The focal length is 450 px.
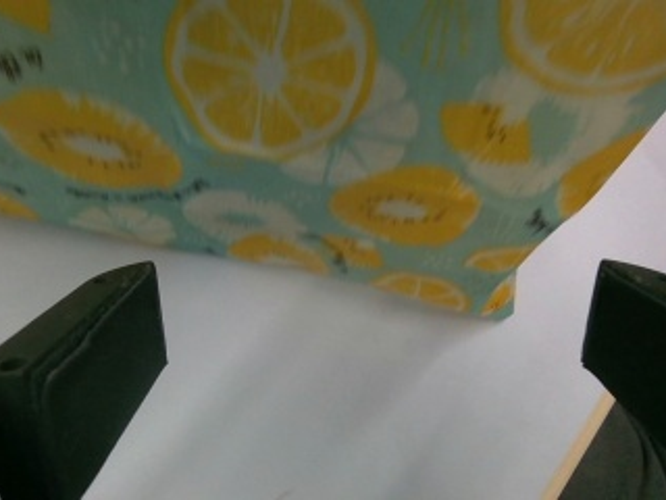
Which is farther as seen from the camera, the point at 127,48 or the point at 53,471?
the point at 127,48

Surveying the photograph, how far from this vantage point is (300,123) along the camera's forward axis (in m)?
0.124

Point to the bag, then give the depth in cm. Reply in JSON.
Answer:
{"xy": [304, 146], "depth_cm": 13.1}

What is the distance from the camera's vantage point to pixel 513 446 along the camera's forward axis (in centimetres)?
23.9

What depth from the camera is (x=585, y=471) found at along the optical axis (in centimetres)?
35.7

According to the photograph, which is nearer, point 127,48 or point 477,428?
point 127,48

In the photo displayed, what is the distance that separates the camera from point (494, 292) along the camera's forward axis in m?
0.201

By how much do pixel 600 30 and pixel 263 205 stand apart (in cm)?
10.9

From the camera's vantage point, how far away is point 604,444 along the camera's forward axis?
369 millimetres

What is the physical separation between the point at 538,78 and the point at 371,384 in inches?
6.38

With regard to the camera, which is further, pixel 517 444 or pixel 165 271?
pixel 517 444

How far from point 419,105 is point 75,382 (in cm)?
9.8

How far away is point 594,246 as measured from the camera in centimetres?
29.2

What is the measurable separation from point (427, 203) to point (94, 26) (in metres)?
0.104

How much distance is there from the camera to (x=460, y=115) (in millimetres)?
119

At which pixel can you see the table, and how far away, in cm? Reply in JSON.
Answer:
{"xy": [304, 407], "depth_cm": 21.3}

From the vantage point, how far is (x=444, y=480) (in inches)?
8.83

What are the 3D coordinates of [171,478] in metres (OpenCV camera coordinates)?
(-0.069, 0.097, 0.191)

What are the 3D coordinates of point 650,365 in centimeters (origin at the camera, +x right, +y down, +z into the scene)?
(5.6, 2.0, 7.9)
